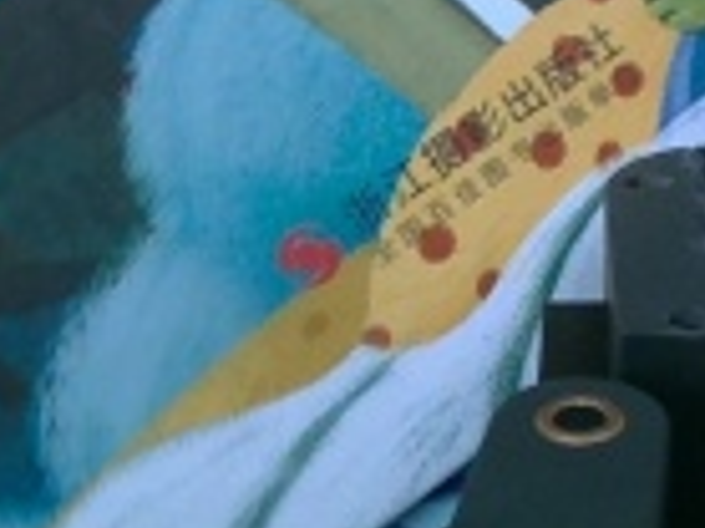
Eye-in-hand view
The 3D distance between the surface at x=585, y=495 and the surface at x=687, y=271 comes to 24 mm.
The vector from the surface at x=646, y=510 to the surface at x=621, y=302 has a length of 20 mm.
The photo places the surface at x=646, y=510 at a depth of 60 mm.
The distance between the lens and the surface at x=687, y=271 is 79 mm.
A string stretched from the surface at x=656, y=479 to the surface at x=631, y=347 would measure 13 mm.
The photo places the surface at x=585, y=495 at a depth of 62 mm.
